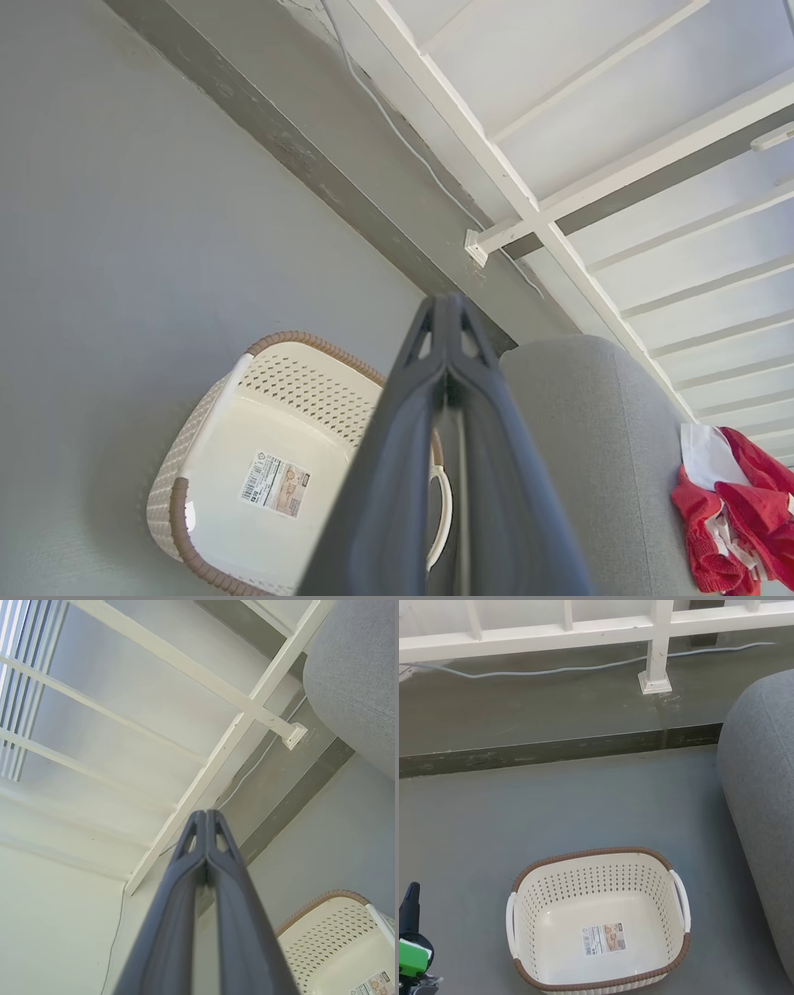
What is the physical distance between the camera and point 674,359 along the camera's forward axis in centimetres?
120.1

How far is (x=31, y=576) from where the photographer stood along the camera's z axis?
34.1 centimetres

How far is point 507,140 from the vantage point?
3.097 feet

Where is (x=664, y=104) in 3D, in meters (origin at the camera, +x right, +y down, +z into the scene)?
(0.582, -0.420, 0.807)

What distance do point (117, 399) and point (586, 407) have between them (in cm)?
58.2

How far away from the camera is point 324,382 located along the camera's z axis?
0.498m

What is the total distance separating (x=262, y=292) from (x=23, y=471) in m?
0.307

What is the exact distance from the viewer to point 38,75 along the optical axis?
18.52 inches

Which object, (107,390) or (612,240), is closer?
(107,390)

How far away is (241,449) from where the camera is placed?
1.597 ft

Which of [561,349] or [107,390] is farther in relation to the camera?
[561,349]

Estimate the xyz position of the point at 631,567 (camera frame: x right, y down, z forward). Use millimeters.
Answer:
(266, 307, 436)

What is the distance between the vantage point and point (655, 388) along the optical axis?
25.07 inches

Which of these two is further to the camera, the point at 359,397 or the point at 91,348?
the point at 359,397

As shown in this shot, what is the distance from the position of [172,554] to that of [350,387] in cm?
22.8

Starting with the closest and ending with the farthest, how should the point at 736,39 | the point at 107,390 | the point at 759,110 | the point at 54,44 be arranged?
1. the point at 107,390
2. the point at 54,44
3. the point at 759,110
4. the point at 736,39

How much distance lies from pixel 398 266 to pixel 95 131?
497mm

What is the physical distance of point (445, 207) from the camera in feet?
2.970

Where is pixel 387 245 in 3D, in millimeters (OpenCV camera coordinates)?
(-16, -100, 770)

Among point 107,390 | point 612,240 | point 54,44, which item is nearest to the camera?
point 107,390

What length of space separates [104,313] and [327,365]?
24.0 cm

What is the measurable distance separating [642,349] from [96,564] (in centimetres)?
112.0

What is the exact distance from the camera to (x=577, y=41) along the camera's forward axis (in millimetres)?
766
